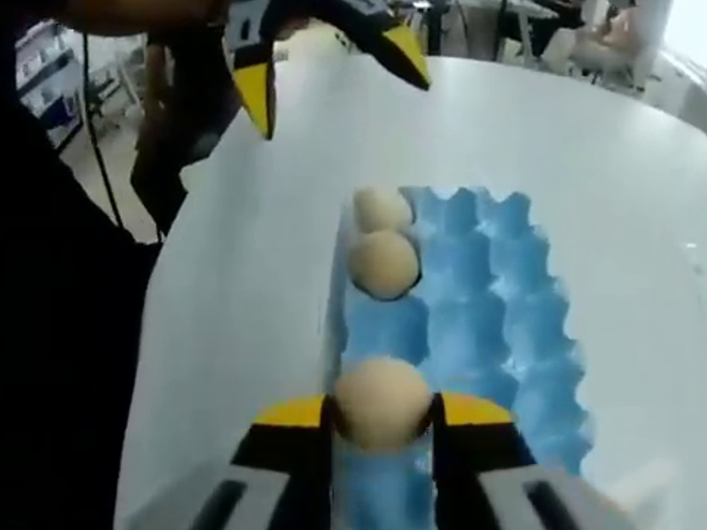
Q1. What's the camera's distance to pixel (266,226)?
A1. 26.8 centimetres, roughly.

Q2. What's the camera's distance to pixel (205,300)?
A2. 23.2 centimetres, roughly.

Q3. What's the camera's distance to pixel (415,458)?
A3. 13.1 centimetres, roughly.

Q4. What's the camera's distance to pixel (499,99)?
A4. 37.4 centimetres, roughly.

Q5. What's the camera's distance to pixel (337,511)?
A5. 14.1 centimetres, roughly.

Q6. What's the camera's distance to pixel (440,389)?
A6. 14.6 centimetres, roughly.

